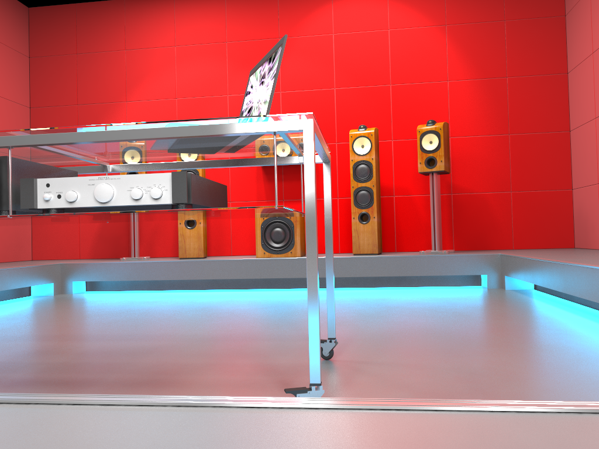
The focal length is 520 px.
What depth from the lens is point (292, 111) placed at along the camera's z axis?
187 inches

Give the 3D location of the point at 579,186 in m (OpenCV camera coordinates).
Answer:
(2.31, -0.32, 4.28)

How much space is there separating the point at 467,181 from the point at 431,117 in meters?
0.64

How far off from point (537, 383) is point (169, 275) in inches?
124

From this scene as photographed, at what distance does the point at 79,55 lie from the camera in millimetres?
5046

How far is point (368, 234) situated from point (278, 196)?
103 cm

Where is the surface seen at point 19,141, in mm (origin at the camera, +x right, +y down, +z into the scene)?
(-688, -205, 1275)

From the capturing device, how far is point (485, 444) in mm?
380

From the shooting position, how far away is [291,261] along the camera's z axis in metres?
3.93

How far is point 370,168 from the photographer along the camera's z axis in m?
4.11

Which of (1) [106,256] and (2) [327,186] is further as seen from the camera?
(1) [106,256]

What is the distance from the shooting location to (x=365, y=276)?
3.86 m

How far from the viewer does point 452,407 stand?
45 centimetres

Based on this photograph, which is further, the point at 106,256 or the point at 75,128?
the point at 106,256

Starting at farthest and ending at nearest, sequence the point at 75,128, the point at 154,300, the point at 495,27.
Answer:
the point at 495,27, the point at 154,300, the point at 75,128

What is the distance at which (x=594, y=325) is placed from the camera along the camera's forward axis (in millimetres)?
2182

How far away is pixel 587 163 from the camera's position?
4107mm

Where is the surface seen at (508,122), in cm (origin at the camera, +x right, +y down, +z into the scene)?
(181, -89, 450)

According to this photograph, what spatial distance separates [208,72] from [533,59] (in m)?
2.91

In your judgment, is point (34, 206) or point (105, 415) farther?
point (34, 206)

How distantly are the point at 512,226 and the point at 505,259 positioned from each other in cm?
99

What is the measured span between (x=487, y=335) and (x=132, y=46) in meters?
4.33

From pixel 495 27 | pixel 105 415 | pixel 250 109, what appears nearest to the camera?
pixel 105 415
